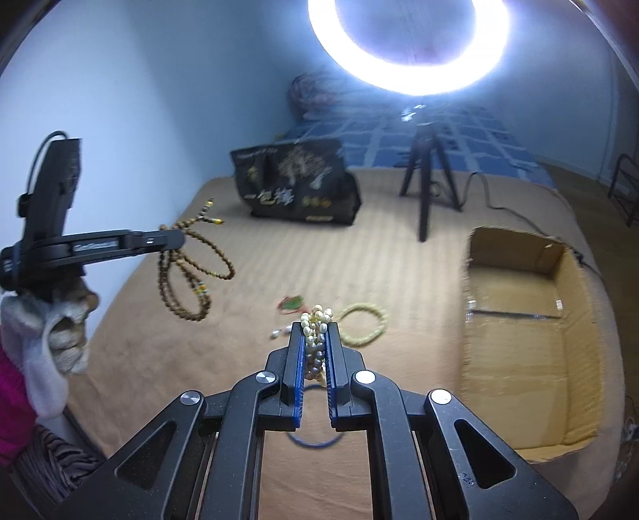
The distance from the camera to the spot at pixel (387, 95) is 33.5 inches.
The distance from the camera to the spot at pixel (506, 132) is 26.2 inches.
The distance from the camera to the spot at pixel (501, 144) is 23.1 inches.
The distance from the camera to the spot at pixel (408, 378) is 8.9 inches.
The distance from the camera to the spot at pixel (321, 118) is 40.3 inches.
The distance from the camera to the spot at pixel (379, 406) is 2.5 inches.
